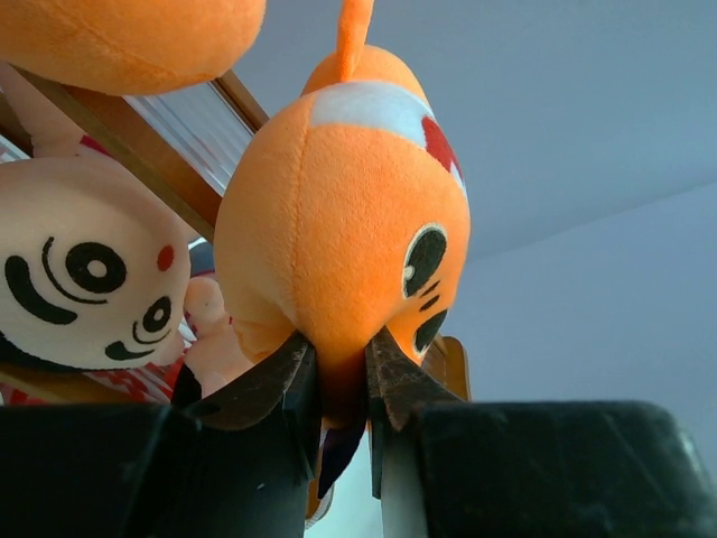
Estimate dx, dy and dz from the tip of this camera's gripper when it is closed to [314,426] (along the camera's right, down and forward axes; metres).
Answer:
(-0.007, 0.025, -0.029)

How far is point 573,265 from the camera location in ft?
3.269

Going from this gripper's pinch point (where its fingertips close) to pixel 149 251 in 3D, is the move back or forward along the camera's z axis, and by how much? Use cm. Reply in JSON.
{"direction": "forward", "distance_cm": 5.0}

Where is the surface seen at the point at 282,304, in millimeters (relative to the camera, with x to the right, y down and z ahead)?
(-22, 8, 123)

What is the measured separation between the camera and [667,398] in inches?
34.27

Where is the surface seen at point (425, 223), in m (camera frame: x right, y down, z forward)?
(0.018, -0.015, 0.124)

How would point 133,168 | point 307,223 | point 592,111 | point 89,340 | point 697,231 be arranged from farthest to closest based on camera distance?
point 697,231
point 592,111
point 89,340
point 133,168
point 307,223

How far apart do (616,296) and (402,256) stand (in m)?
0.984

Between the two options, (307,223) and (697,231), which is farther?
(697,231)

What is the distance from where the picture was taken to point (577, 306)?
97.8cm

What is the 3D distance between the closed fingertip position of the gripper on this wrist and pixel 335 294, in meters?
0.035

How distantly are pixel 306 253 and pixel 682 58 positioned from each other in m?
0.594

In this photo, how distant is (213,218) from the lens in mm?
190

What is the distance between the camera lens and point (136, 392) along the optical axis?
11.16 inches

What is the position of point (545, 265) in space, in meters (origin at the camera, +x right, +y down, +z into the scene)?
(0.431, -0.024, 1.026)

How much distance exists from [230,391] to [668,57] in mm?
615

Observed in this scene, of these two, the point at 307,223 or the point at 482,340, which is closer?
the point at 307,223

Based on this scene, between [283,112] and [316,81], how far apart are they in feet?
0.071

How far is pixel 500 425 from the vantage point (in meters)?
0.032

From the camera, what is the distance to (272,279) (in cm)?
12.2

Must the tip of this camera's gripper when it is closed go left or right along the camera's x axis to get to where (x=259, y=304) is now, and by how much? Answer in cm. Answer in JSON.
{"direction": "left", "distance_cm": 2.6}

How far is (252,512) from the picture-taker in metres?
0.065

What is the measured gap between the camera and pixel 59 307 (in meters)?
0.175

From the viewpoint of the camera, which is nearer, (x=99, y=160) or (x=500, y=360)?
(x=99, y=160)

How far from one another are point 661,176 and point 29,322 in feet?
3.165

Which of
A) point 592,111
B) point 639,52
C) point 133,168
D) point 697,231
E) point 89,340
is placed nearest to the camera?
point 133,168

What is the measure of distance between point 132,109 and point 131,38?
0.087 metres
